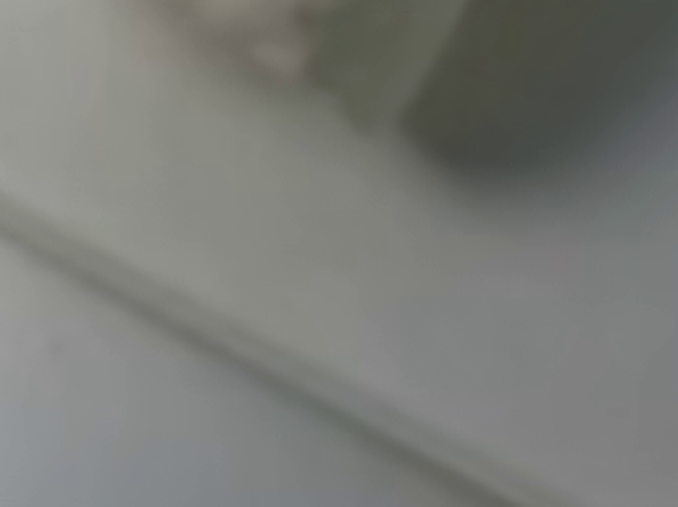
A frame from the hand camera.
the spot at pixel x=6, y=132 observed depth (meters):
0.35
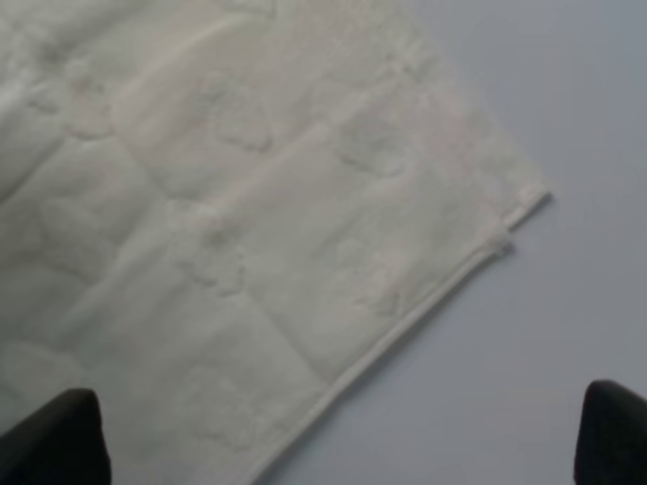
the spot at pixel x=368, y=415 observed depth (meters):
0.28
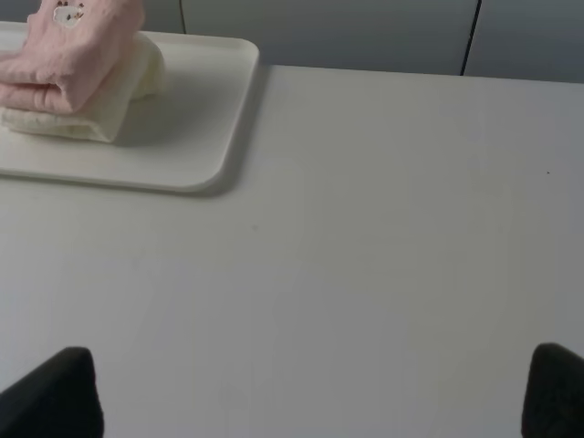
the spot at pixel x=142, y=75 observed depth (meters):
0.53
